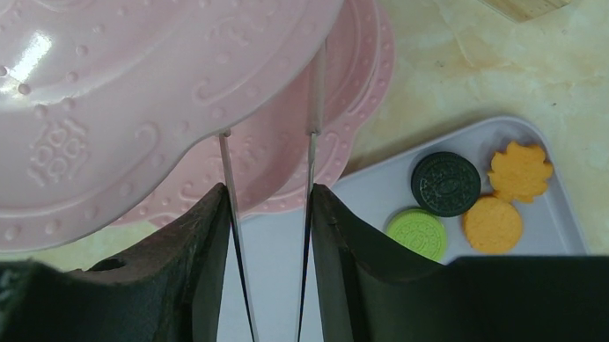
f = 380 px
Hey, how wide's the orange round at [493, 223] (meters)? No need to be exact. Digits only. 0.04
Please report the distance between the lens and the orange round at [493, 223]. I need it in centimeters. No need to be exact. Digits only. 27
